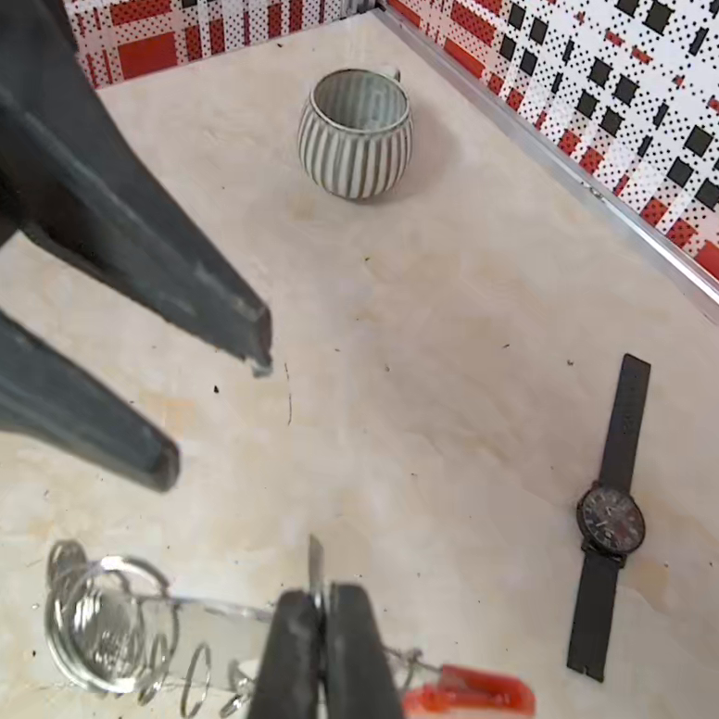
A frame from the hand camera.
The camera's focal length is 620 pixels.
<question>will need to grip the grey ribbed cup, how wide is it
No need to be exact.</question>
<answer>approximately 94 mm</answer>
<question>Report the depth value at the wristwatch. No need to be exact.</question>
<answer>approximately 395 mm</answer>
<question>Looking at this photo, what's the depth of the grey ribbed cup? No need to be exact.</question>
<answer>approximately 521 mm</answer>
